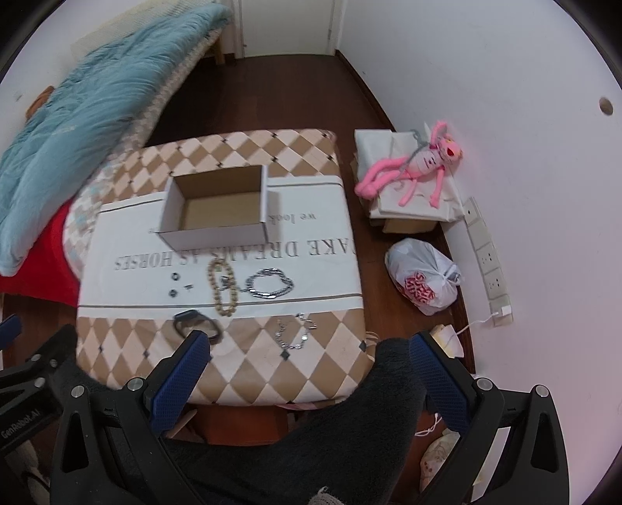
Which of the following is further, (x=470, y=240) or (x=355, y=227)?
(x=355, y=227)

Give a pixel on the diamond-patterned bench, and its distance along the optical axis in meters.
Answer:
(249,373), 0.329 meters

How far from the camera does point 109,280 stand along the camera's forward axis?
35.5 centimetres

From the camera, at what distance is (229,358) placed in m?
0.33

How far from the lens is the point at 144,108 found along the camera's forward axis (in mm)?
537

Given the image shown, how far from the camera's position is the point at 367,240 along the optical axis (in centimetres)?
94.2

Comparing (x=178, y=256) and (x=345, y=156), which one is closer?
(x=178, y=256)

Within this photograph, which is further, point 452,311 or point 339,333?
point 452,311

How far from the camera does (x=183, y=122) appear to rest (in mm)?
1155

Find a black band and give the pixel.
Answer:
[196,319]

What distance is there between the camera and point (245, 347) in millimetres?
342

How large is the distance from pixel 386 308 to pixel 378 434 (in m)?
0.61

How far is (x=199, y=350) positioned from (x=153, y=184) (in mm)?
510

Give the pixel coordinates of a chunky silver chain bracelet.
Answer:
(269, 284)

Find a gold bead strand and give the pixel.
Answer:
[222,286]

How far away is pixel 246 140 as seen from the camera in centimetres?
49.8

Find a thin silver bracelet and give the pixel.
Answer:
(294, 330)

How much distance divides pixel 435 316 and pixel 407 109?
3.203 ft

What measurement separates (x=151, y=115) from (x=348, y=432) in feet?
3.33

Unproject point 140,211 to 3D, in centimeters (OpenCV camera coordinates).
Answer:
(-36.1, -11.3, 41.4)

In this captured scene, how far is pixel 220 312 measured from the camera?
0.36 metres

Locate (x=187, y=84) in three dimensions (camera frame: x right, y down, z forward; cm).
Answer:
(-99.5, -148.4, 135.9)
